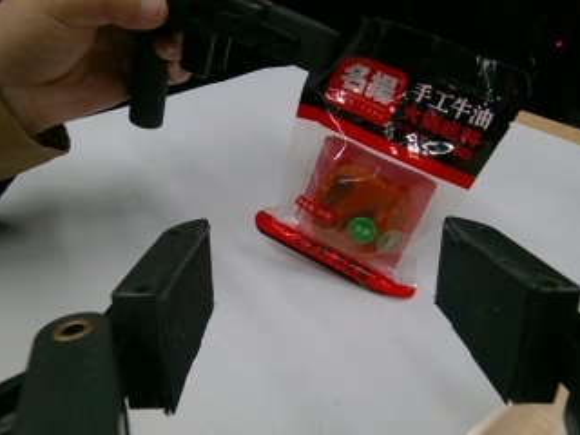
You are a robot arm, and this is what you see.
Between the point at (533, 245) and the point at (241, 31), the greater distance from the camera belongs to the point at (533, 245).
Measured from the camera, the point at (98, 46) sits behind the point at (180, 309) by 17.5 cm.
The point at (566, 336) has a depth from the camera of 6.8 cm.
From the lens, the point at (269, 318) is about 24.5 cm away.
